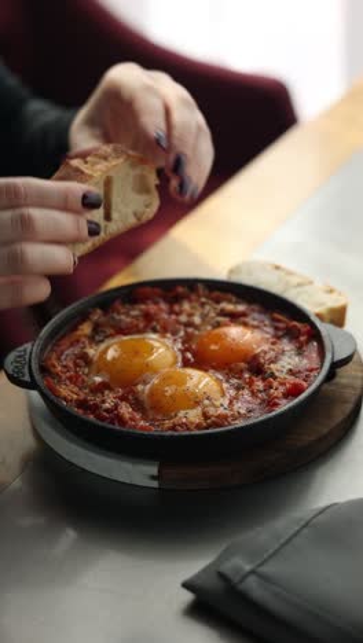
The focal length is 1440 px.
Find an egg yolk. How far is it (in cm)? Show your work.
Pixel: (132, 359)
Edges: (92, 367), (175, 351)
Apparent span = √((175 − 92)² + (367 − 351)²) = 85 px
Actual span ≈ 4.6 cm
Depth = focal length × actual span / apparent span = 1440 × 4.6 / 85 = 77.9 cm
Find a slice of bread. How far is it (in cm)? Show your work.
Pixel: (294, 289)
Edges: (235, 265), (345, 311)
Apparent span = √((345 − 235)² + (311 − 265)²) = 119 px
Actual span ≈ 7.2 cm
Depth = focal length × actual span / apparent span = 1440 × 7.2 / 119 = 87.1 cm
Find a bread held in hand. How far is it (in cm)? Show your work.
Pixel: (114, 188)
Edges: (105, 144), (121, 231)
Apparent span = √((121 − 105)² + (231 − 144)²) = 88 px
Actual span ≈ 5.3 cm
Depth = focal length × actual span / apparent span = 1440 × 5.3 / 88 = 86.7 cm
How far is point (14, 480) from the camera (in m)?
0.759
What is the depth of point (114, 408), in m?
0.750
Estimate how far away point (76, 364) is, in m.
0.790
